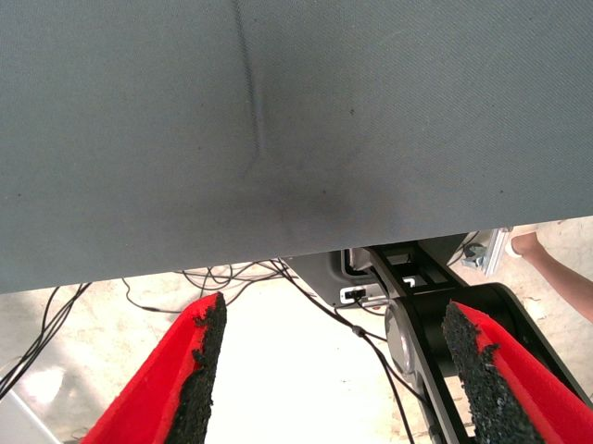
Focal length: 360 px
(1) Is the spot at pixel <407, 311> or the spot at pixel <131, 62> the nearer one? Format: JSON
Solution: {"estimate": "spot at pixel <131, 62>"}
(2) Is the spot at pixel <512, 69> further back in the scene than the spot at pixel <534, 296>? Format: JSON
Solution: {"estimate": false}
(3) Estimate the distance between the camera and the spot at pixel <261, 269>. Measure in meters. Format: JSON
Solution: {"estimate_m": 1.339}
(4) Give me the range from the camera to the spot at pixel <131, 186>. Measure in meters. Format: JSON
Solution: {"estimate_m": 0.187}
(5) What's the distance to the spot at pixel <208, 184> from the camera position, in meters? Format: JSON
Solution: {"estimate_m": 0.191}
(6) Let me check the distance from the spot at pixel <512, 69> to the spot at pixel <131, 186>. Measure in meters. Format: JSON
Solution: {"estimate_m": 0.201}
